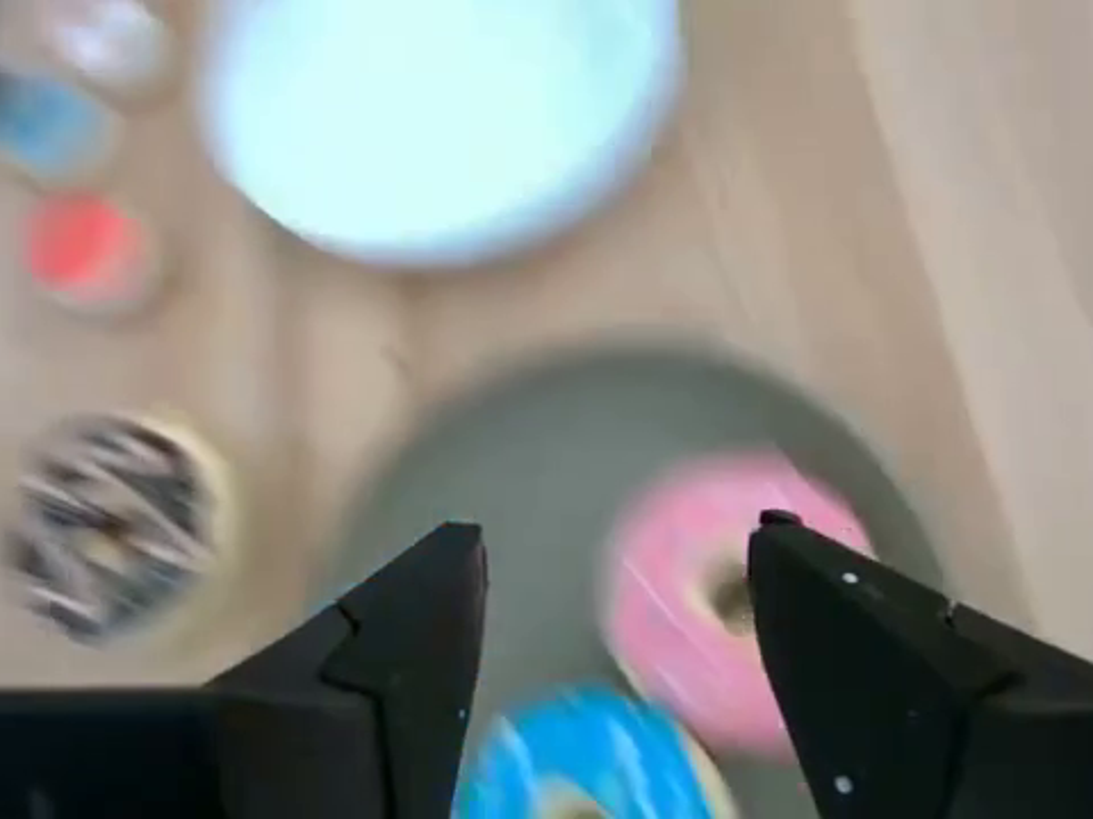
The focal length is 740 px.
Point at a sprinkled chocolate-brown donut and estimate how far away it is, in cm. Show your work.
Location: (119, 533)
Edges: (118, 417), (118, 633)
Span in pixels = 633 − 417 = 216 px
True span ≈ 7.5 cm
Distance = focal length × true span / span in pixels = 740 × 7.5 / 216 = 25.7 cm
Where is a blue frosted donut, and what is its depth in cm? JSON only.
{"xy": [590, 754], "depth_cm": 20.1}
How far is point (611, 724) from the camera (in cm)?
20.4
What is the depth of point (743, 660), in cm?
20.5
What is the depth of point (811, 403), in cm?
25.5
